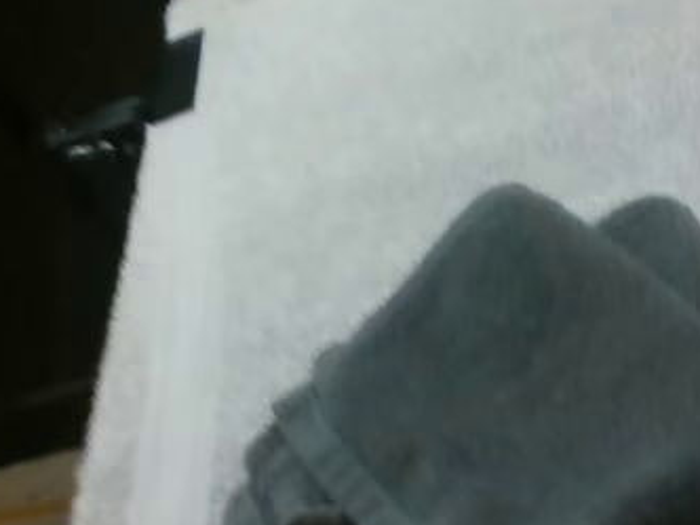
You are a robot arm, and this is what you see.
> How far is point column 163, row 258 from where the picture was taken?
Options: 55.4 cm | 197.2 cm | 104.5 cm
55.4 cm
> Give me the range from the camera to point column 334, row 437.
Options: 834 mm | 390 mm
390 mm
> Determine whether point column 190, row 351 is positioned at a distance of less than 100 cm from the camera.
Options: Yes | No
Yes
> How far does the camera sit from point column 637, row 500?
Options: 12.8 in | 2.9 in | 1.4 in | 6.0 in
12.8 in
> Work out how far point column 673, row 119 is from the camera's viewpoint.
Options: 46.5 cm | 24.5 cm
46.5 cm
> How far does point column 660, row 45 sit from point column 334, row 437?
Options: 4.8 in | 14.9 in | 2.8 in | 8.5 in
8.5 in
